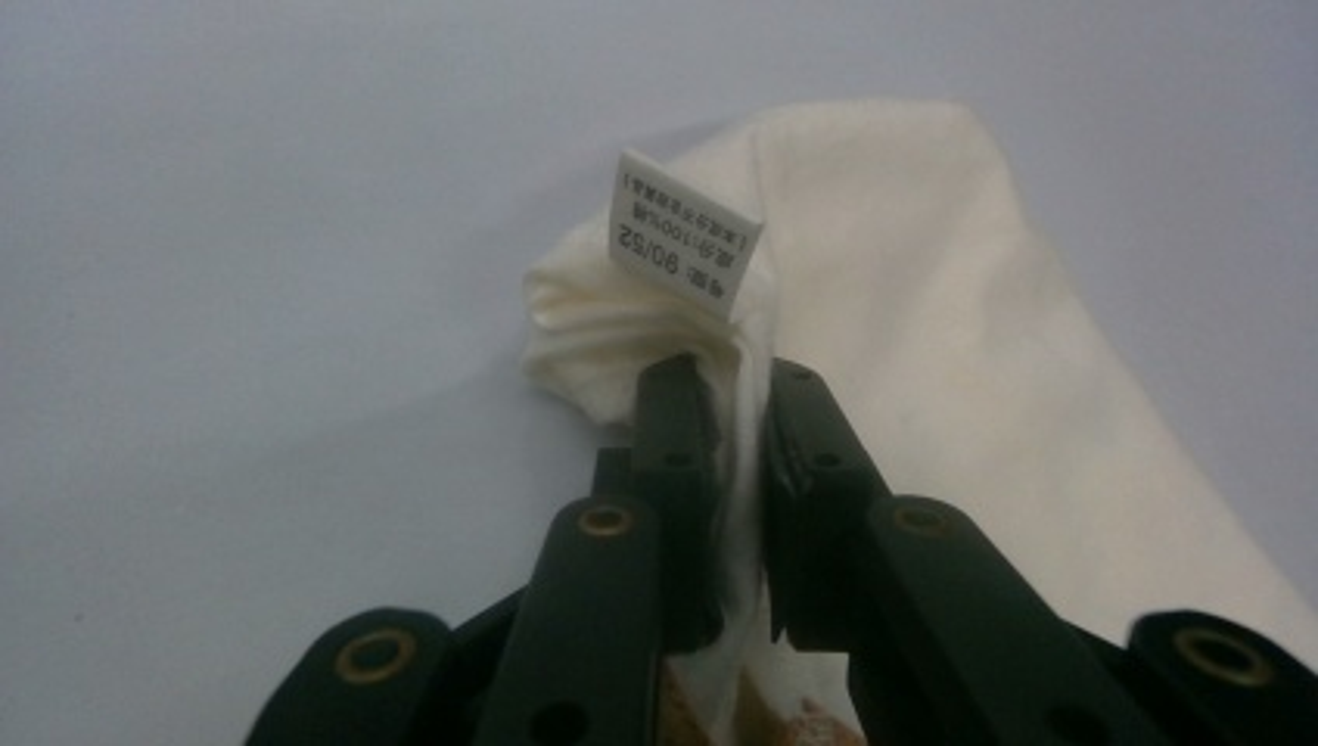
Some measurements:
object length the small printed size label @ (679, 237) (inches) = 0.8
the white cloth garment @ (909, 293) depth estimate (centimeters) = 11.9
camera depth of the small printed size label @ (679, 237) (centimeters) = 8.6
